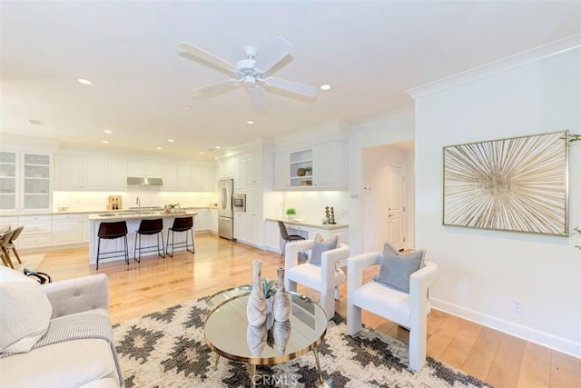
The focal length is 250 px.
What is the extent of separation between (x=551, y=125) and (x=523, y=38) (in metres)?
0.82

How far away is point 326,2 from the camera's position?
1.74m

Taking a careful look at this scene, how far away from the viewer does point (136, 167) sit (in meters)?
7.55

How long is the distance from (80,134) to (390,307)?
668 centimetres

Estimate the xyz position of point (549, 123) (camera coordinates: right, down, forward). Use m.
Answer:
(2.37, -0.65, 2.31)

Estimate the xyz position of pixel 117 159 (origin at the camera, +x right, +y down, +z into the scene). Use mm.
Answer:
(-4954, -988, 7211)

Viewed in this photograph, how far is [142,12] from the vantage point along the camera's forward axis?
1.81 m

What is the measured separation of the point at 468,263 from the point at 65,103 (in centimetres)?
566

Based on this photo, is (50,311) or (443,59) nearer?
(50,311)

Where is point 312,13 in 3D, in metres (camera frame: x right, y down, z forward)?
(0.16, -1.32, 1.84)

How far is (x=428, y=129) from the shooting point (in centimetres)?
314

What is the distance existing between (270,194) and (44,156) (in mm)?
5538

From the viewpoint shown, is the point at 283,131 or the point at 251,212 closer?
the point at 283,131

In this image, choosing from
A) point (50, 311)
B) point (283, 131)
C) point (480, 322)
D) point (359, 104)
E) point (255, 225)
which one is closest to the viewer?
point (50, 311)

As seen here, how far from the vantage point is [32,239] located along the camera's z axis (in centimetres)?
579

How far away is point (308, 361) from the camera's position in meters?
2.08

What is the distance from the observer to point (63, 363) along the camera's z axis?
4.28ft

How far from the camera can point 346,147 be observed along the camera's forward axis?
4855mm

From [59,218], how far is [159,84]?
5509 millimetres

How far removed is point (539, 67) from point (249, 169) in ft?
17.8

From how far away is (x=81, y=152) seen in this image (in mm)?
6660

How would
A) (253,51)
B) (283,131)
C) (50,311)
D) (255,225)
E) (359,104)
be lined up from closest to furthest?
1. (50,311)
2. (253,51)
3. (359,104)
4. (283,131)
5. (255,225)

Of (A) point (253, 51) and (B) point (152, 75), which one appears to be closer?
(A) point (253, 51)
